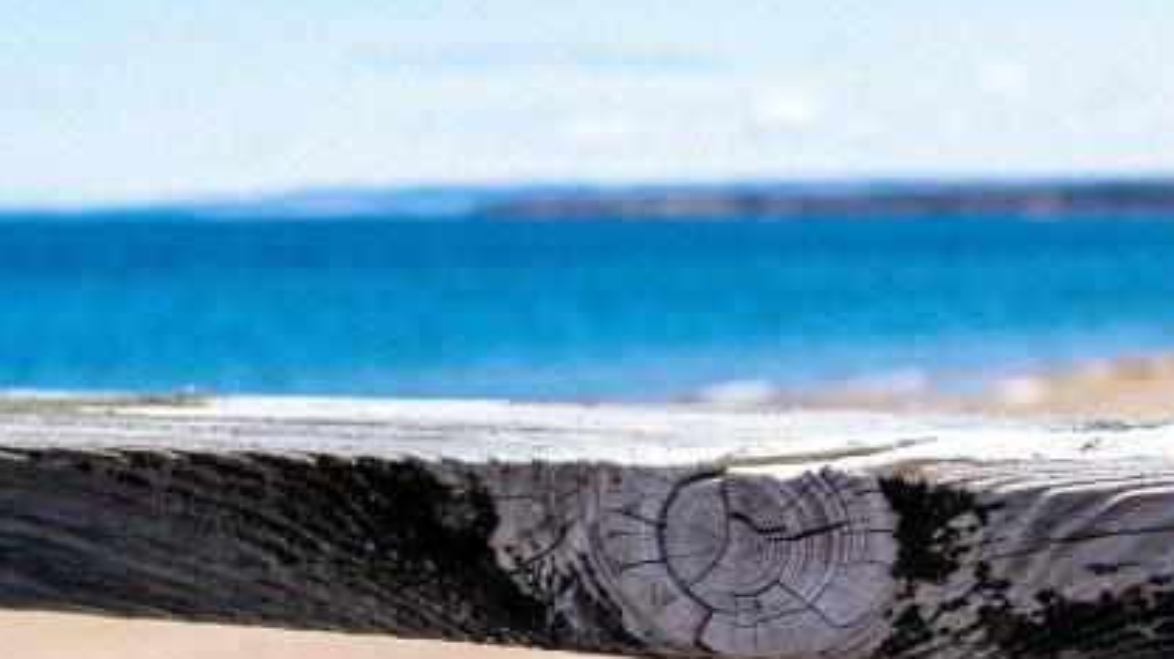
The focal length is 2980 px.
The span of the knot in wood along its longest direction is 0.043 metres.
